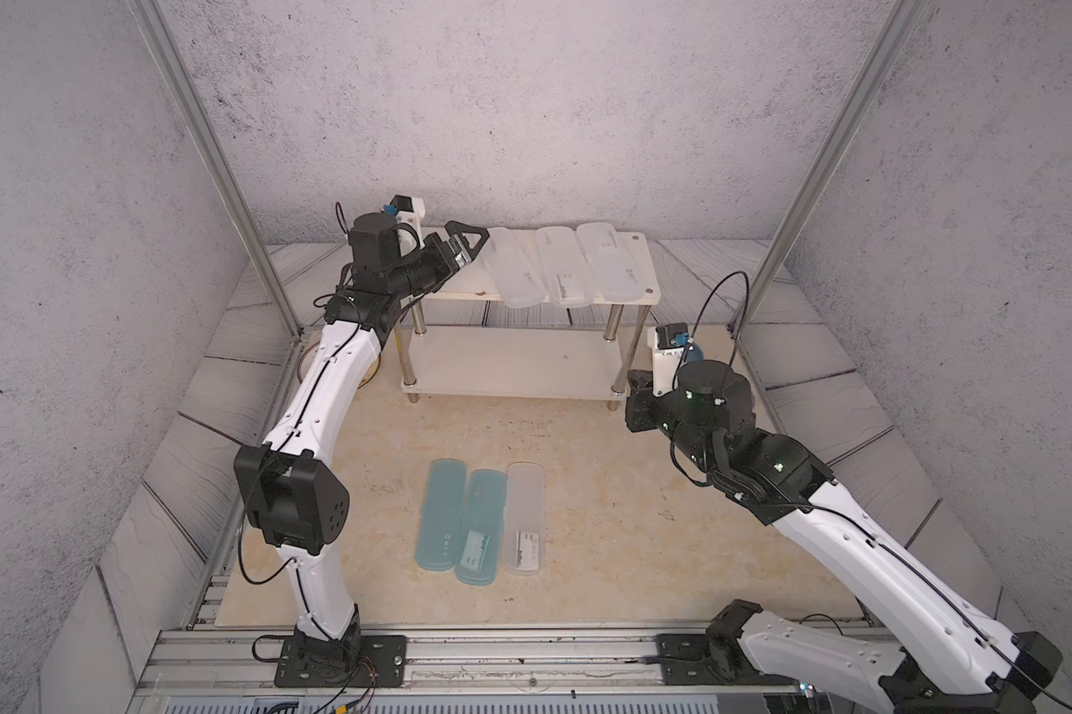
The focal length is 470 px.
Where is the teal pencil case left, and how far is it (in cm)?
(444, 500), 93.1 cm
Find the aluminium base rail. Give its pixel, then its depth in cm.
(540, 663), 75.7 cm
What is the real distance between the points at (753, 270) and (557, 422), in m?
0.61
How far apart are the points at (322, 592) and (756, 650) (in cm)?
56.0
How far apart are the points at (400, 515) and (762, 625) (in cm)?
61.2
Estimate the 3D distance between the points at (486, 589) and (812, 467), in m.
0.57
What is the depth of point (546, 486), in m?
0.94
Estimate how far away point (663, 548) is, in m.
0.87
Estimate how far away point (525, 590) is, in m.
0.82
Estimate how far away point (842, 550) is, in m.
0.43
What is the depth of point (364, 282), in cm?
62.6
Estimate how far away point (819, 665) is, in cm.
53.1
